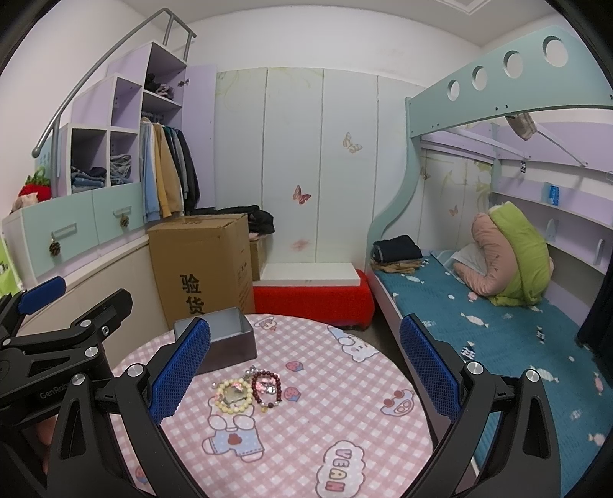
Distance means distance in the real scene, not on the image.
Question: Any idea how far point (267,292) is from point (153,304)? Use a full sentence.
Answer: The actual distance between point (267,292) and point (153,304) is close to 0.70 metres.

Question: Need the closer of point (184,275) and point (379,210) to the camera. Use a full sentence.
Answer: Of point (184,275) and point (379,210), the shallower in depth is point (184,275).

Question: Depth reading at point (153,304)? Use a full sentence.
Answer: From where the picture was taken, point (153,304) is about 1.04 metres away.

